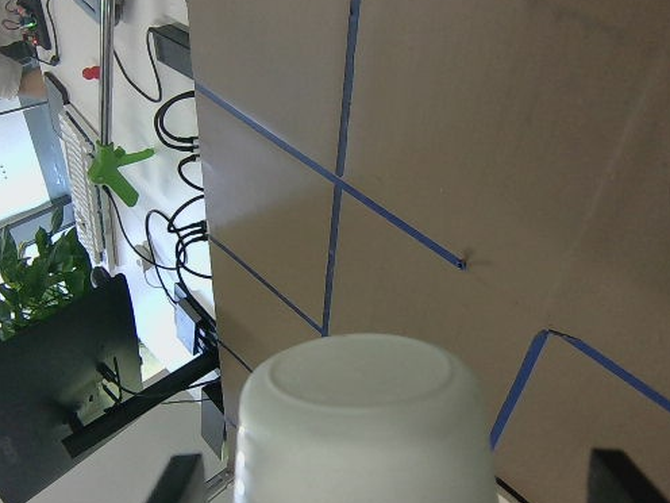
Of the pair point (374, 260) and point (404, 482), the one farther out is point (374, 260).
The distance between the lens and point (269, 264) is 80.7 cm.
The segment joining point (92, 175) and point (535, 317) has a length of 77.2 cm.
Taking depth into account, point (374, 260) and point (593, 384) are 23.6 cm apart.
